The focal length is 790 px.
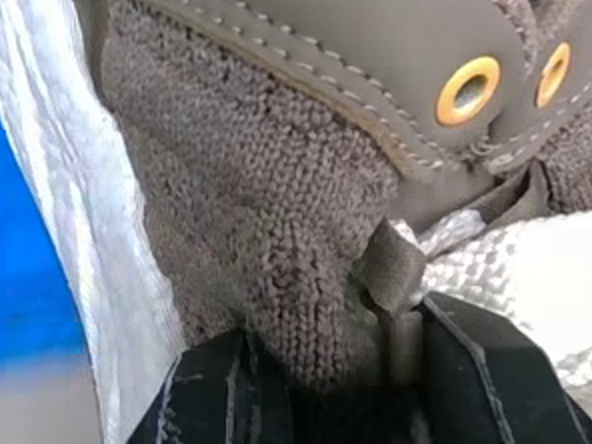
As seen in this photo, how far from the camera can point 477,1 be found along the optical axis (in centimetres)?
7.8

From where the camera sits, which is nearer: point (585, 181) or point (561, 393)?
point (561, 393)

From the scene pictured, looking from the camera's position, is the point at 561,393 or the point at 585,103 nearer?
the point at 561,393

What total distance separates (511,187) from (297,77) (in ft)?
0.124

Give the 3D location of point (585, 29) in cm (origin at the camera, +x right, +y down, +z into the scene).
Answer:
(3.4, -2.3, 9.7)

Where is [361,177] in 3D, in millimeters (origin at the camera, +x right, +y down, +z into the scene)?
(7, -5, 82)

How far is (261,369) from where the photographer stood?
8.1 cm

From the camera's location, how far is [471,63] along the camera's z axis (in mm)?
81

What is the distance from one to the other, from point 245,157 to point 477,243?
0.031m

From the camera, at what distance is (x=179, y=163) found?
0.090 meters

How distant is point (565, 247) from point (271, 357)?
39mm

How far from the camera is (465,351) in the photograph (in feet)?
0.251

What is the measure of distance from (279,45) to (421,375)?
3.9cm

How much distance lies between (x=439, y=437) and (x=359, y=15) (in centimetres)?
4.3

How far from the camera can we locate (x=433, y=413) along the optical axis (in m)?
0.083

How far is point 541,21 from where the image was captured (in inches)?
3.51

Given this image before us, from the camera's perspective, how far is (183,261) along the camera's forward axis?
0.315 feet

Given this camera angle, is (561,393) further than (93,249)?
No

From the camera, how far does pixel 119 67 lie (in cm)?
9.1

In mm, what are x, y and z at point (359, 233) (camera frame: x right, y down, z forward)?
(7, 1, 85)
